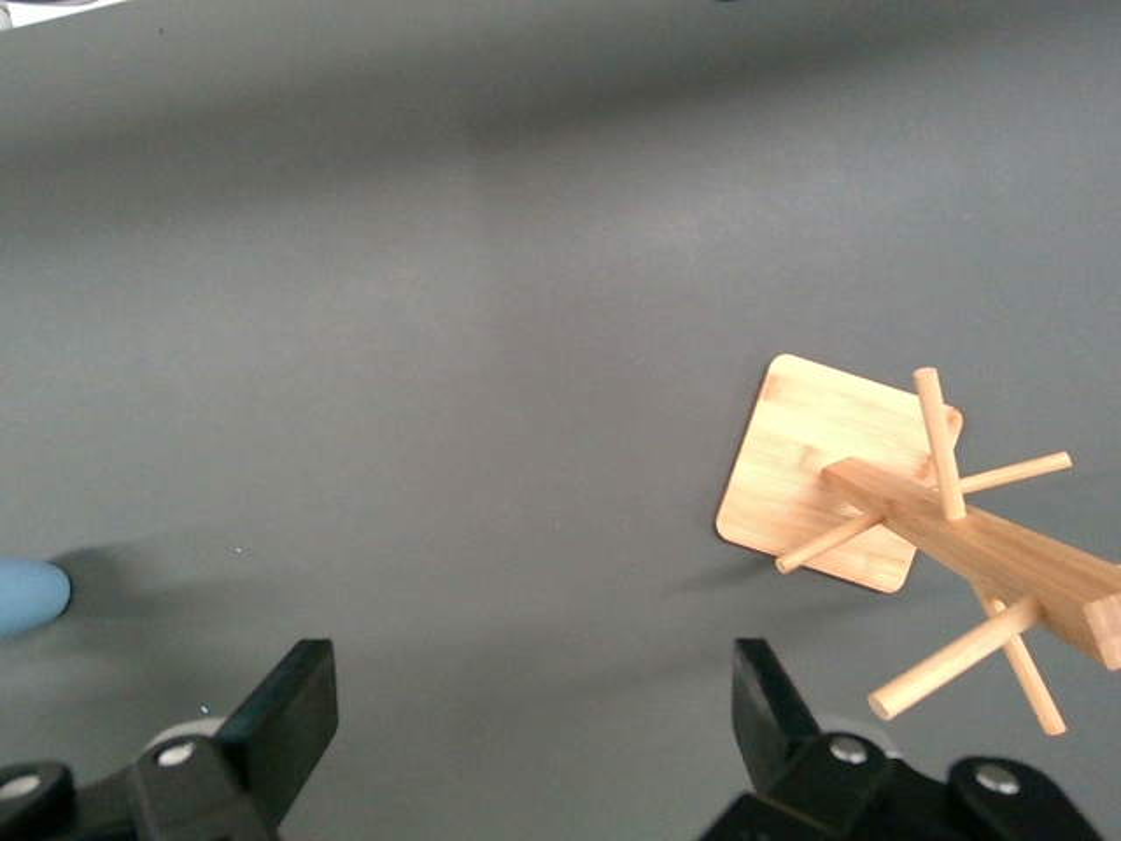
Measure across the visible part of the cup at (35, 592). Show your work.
True span ≈ 6.0 cm
Endpoints: (35, 561), (35, 628)
Span in pixels = 628 − 561 = 67 px
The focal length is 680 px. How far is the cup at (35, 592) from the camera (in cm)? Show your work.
Distance from the camera = focal length × true span / span in pixels = 680 × 6.0 / 67 = 60.9 cm
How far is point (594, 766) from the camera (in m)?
0.60
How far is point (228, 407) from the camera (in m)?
0.61
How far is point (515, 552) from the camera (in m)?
0.59
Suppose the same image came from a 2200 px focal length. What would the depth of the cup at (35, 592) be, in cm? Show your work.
Distance from the camera = focal length × true span / span in pixels = 2200 × 6.0 / 67 = 197.0 cm
